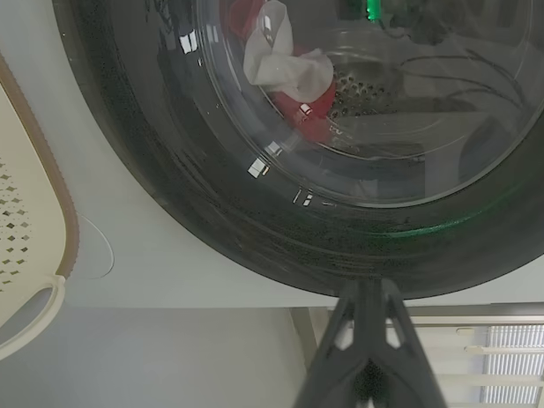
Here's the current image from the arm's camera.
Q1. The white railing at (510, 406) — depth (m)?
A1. 1.665 metres.

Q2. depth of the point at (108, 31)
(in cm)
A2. 35.4 centimetres.

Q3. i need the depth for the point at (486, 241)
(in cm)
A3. 36.4 centimetres.

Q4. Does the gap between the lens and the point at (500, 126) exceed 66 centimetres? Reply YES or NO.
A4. NO.

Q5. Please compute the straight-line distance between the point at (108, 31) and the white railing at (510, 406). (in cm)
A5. 202.7 centimetres.

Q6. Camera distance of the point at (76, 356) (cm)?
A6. 64.9 centimetres.

